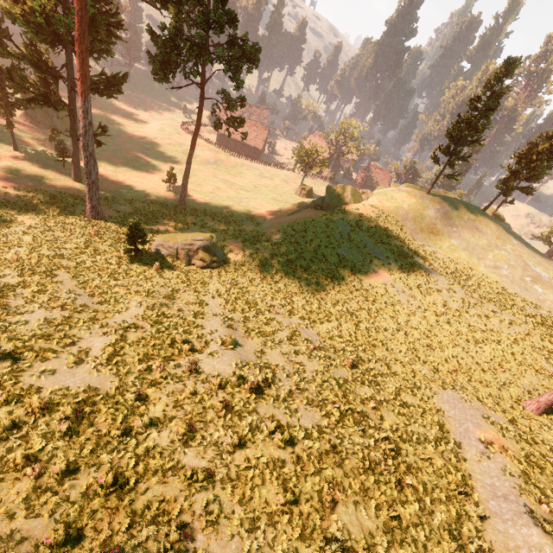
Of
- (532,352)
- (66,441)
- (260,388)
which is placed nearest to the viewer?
(66,441)

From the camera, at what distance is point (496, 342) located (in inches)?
794

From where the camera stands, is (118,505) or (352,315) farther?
(352,315)

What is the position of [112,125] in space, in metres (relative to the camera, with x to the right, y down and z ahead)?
(-33.50, -30.84, 56.56)

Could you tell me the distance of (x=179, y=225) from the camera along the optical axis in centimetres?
3105

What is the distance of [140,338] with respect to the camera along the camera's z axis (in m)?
12.8

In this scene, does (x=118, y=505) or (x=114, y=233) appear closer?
(x=118, y=505)

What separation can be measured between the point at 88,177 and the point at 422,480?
3167cm

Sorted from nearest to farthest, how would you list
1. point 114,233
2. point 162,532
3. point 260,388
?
point 162,532 → point 260,388 → point 114,233

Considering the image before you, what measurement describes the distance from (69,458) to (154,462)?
7.21 ft

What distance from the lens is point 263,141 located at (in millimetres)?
75125

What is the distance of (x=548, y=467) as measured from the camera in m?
12.3

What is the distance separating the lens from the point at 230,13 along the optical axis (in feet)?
84.4

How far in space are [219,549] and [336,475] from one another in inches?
159

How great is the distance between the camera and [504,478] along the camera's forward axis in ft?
35.4

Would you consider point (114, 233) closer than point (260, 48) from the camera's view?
Yes

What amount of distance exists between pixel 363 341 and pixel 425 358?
166 inches

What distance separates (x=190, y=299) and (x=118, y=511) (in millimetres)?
13208

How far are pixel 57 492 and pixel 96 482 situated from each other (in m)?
0.83

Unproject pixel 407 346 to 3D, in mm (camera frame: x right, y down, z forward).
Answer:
(9239, 4970, 19516)

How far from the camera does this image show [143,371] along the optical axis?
11242mm

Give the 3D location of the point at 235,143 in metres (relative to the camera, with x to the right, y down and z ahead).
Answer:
(-11.14, -36.01, 75.06)

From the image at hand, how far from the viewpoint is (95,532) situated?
20.4 ft
